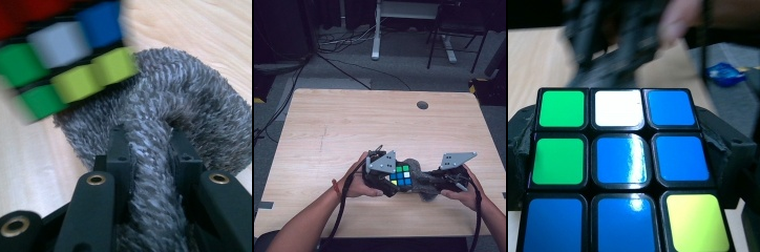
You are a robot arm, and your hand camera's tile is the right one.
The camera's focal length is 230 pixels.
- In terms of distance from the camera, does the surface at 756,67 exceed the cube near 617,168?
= yes
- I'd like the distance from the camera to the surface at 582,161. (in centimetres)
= 7.3
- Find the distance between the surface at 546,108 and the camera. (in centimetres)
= 8.1
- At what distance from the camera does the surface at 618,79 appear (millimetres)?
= 153
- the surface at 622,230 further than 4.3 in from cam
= no
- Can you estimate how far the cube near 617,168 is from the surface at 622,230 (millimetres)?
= 19
